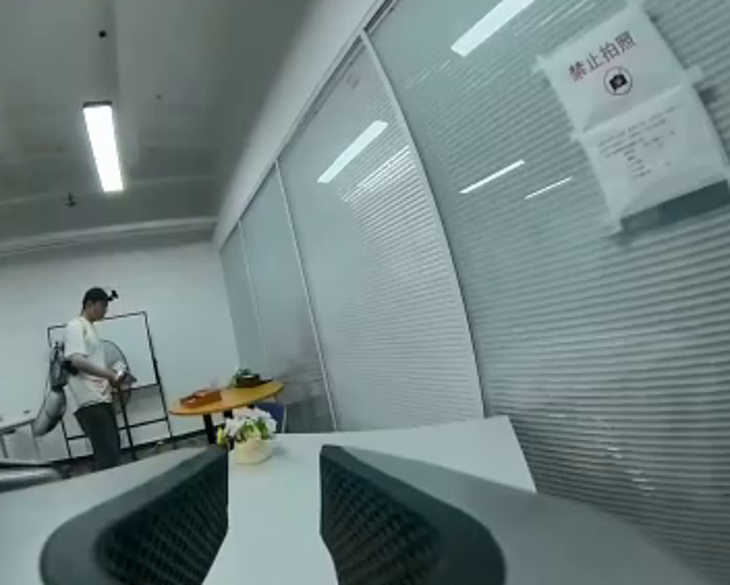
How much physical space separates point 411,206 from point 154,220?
11.638 ft

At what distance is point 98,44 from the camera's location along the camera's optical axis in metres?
1.64

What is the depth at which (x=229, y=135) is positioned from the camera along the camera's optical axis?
9.752 feet

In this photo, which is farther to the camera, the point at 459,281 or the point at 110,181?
the point at 110,181

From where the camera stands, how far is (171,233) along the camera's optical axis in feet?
12.72

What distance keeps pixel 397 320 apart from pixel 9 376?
178.18 inches

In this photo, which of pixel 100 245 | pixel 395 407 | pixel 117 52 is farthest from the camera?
pixel 100 245

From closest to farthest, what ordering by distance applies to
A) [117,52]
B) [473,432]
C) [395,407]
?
[473,432] < [395,407] < [117,52]

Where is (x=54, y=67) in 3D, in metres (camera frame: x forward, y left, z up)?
(1.558, 2.585, 2.135)

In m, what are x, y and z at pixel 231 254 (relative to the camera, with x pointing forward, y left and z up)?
(3.618, 1.630, 0.492)

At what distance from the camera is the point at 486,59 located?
91.5 centimetres

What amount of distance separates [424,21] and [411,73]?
211 millimetres

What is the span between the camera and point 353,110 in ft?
4.80

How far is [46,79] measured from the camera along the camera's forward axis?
1605 mm

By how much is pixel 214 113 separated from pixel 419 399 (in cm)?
358.6

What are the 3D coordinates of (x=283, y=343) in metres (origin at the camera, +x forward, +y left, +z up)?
(2.613, 0.690, -0.441)

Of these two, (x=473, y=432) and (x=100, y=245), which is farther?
(x=100, y=245)

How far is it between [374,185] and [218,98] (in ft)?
8.79

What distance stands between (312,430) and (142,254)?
333.4 centimetres

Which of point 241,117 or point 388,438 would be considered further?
point 241,117

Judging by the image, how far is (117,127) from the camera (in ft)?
8.41

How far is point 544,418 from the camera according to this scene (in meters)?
0.98

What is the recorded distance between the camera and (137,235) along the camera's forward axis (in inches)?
135.64
